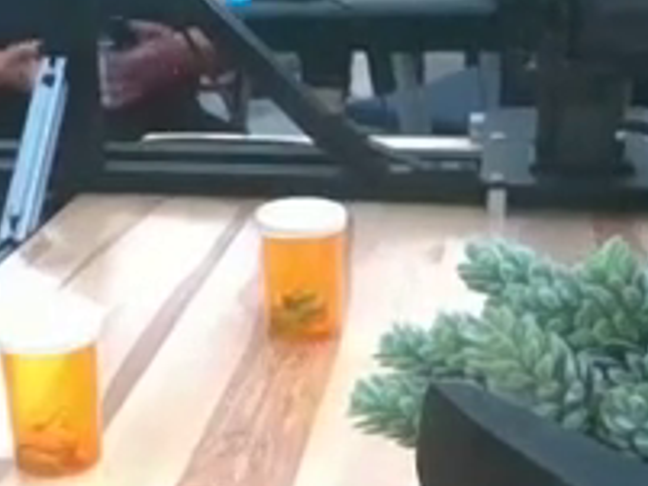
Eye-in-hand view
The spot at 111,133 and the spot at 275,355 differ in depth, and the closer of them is the spot at 275,355.
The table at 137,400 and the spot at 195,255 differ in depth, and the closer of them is the table at 137,400.
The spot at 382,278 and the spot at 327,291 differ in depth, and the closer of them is the spot at 327,291.
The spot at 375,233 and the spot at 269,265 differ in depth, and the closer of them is the spot at 269,265.
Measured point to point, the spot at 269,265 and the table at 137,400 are ten centimetres apart.
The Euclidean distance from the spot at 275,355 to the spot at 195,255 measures sixteen centimetres.
